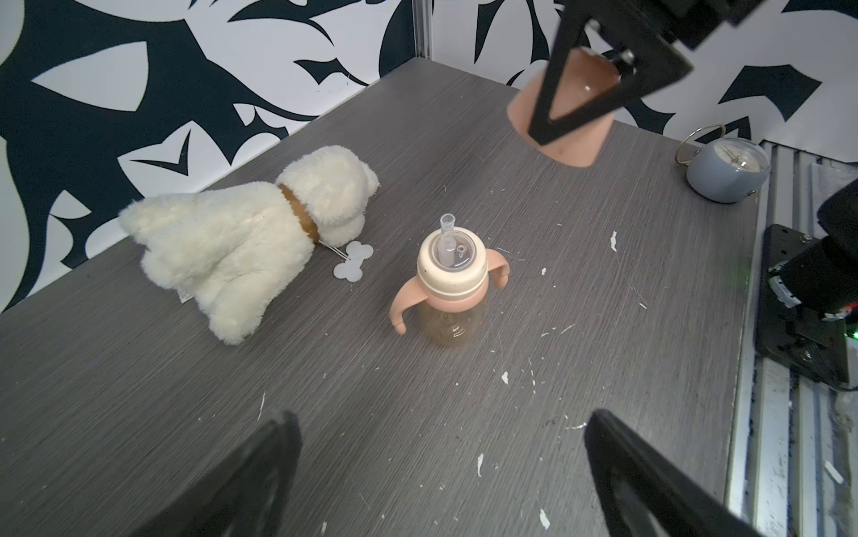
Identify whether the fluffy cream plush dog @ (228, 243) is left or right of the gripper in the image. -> left
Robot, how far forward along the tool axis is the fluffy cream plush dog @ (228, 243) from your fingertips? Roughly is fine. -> roughly 19 cm
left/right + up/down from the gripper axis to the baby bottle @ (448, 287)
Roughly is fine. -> right 1 cm / down 4 cm
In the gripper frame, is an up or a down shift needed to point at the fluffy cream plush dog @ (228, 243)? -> down
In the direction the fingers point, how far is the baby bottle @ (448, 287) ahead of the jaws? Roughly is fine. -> roughly 14 cm
